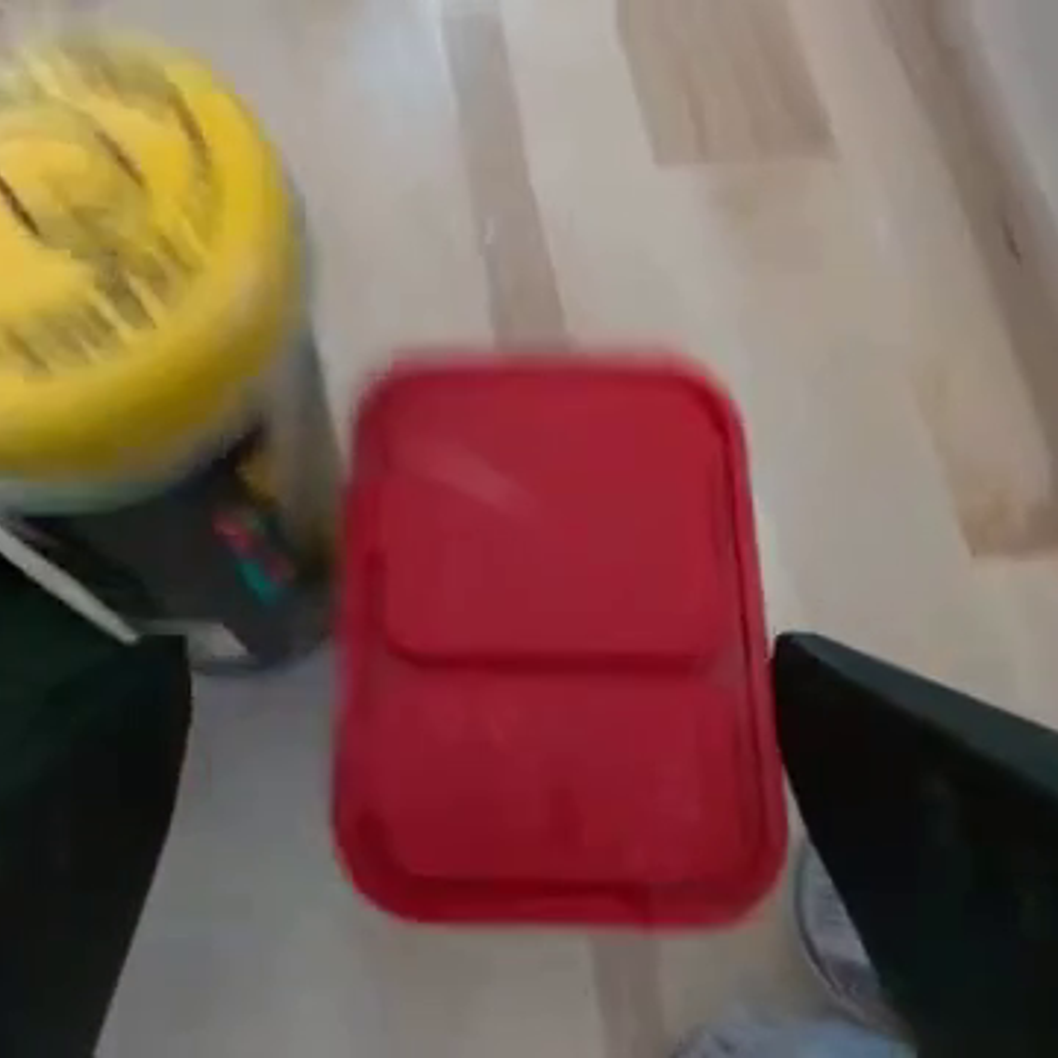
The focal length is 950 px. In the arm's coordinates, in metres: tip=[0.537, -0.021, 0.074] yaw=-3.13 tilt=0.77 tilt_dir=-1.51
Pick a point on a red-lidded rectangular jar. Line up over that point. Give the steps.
Red-lidded rectangular jar: at (553, 636)
Where the gripper would land: (489, 684)
Error right in the picture: about 0.007 m
Error up in the picture: about 0.003 m
Picture right, in the arm's axes = (cos(yaw), sin(yaw)) = (cos(-3.13), sin(-3.13)) = (-1.000, -0.012)
Picture up, in the arm's axes = (-sin(yaw), cos(yaw)) = (0.012, -1.000)
Move = error right * picture right + error up * picture up = 0.007 * (-1.000, -0.012) + 0.003 * (0.012, -1.000) = (-0.007, -0.003) m
Target = tip + move = (0.537, -0.021) + (-0.007, -0.003) = (0.530, -0.024) m
Length of the move = sqrt((-0.007)^2 + (-0.003)^2) = 0.008 m
Already lined up (within 0.02 m)? 0.008 < 0.02, so yes
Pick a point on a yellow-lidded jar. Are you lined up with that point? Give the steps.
Yellow-lidded jar: at (48, 251)
Where the gripper would land: (489, 684)
Error right in the picture: about -0.041 m
Error up in the picture: about 0.030 m
Picture right, in the arm's axes = (cos(yaw), sin(yaw)) = (cos(-3.13), sin(-3.13)) = (-1.000, -0.012)
Picture up, in the arm's axes = (-sin(yaw), cos(yaw)) = (0.012, -1.000)
Move = error right * picture right + error up * picture up = -0.041 * (-1.000, -0.012) + 0.030 * (0.012, -1.000) = (0.041, -0.030) m
Target = tip + move = (0.537, -0.021) + (0.041, -0.030) = (0.578, -0.051) m
Length of the move = sqrt(0.041^2 + (-0.030)^2) = 0.051 m
Lined up (within 0.02 m)? 0.051 >= 0.02, so no
